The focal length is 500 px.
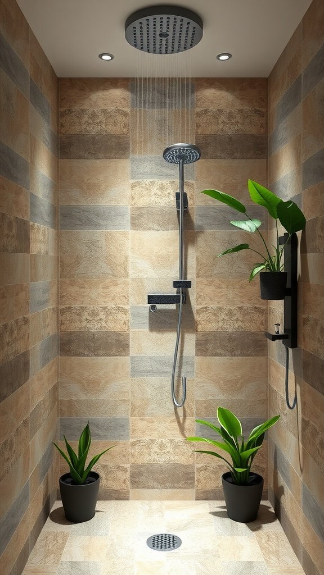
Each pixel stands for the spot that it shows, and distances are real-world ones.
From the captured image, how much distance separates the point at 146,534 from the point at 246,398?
90cm

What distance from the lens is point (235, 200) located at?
2.25m

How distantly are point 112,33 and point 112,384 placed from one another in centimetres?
184

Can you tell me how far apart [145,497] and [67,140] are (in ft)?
6.91

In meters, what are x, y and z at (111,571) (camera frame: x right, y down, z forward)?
(-0.22, 1.24, 2.17)

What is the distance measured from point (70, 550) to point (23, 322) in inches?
43.7

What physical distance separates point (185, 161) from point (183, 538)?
1909 mm

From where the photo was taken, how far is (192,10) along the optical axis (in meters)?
2.15

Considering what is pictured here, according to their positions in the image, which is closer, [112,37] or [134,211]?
[112,37]

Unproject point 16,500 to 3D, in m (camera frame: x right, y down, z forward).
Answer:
(-0.60, 0.88, 2.04)

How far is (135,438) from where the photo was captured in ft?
9.39

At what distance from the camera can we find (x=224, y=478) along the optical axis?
8.72 ft

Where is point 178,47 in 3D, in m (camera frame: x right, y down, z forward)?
(0.08, -1.15, 2.37)

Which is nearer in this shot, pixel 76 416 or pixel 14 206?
pixel 14 206

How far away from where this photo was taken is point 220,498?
2.85 metres

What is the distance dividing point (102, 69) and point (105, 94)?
14cm

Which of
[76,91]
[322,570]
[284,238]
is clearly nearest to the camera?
[322,570]

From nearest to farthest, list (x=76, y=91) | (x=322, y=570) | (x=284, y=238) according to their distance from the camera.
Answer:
(x=322, y=570) < (x=284, y=238) < (x=76, y=91)

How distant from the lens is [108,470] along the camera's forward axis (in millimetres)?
2854

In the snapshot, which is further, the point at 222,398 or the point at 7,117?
the point at 222,398

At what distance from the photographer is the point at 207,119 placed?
2.83 metres

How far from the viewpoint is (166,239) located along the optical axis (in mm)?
2854

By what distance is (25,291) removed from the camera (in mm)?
2174
